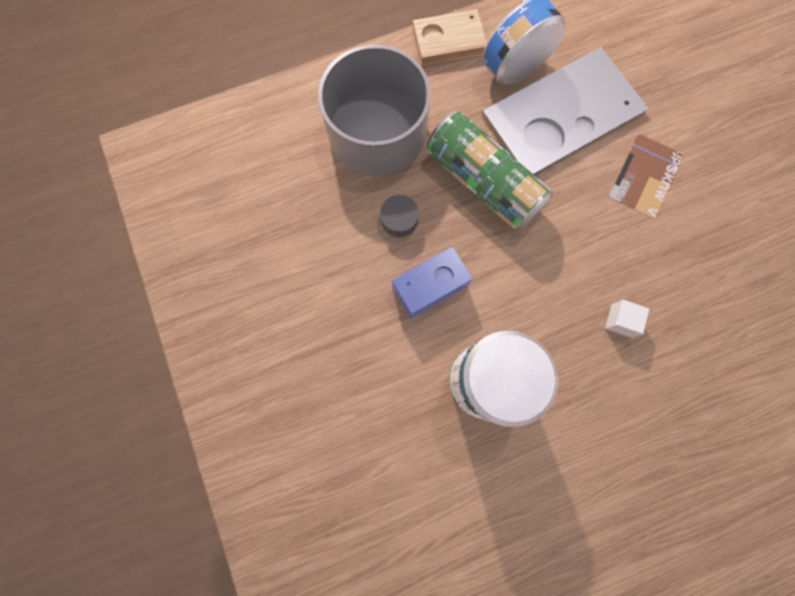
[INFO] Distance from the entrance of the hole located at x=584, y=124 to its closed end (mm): 5
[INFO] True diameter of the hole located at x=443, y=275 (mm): 19
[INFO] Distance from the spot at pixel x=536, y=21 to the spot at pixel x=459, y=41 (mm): 102
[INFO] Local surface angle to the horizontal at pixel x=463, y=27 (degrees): 0
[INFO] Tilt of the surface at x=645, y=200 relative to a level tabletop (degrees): 0
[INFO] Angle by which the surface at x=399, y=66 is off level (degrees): 90
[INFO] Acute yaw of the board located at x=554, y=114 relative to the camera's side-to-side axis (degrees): 30
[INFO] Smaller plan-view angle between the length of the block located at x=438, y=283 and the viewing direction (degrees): 60
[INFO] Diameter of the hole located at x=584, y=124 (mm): 22
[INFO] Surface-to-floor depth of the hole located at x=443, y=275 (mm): 5
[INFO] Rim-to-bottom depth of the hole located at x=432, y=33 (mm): 6
